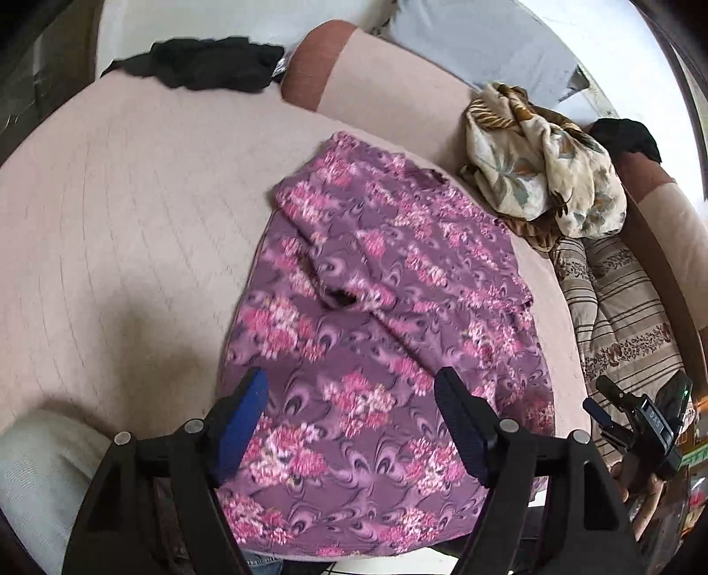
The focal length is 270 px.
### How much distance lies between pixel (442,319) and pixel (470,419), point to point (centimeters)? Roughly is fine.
approx. 23 centimeters

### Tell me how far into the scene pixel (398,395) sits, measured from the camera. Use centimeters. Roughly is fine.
approx. 23 centimeters

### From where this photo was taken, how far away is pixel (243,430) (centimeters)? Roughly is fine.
approx. 8 centimeters

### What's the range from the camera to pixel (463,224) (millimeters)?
approx. 417 millimeters

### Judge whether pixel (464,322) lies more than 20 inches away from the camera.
no

